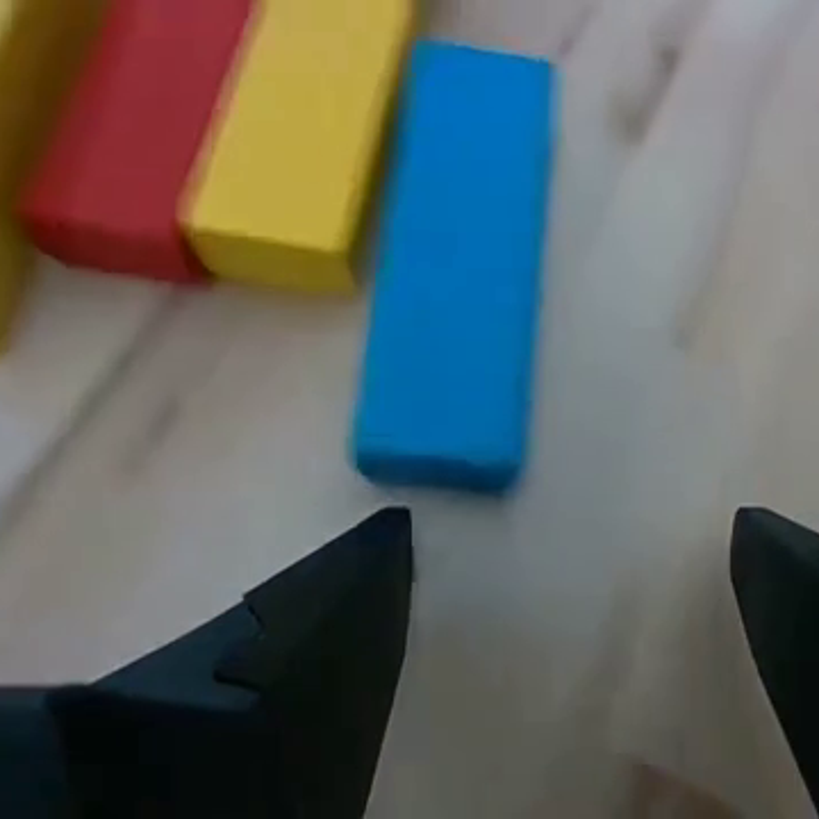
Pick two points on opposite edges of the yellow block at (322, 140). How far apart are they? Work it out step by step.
Real size ~ 2.6 cm
Edges: (218, 115), (381, 155)
Size in the image = sqrt((381 - 218)**2 + (155 - 115)**2) = 168 px
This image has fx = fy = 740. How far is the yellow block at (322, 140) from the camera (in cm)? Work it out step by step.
Distance = focal length * real size / size in the image = 740 * 2.6 / 168 = 11.5 cm
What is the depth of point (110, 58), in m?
0.117
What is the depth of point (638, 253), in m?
0.132
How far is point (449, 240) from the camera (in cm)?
11.1
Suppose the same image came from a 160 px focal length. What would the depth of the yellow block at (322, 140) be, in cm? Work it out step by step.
Distance = focal length * real size / size in the image = 160 * 2.6 / 168 = 2.5 cm
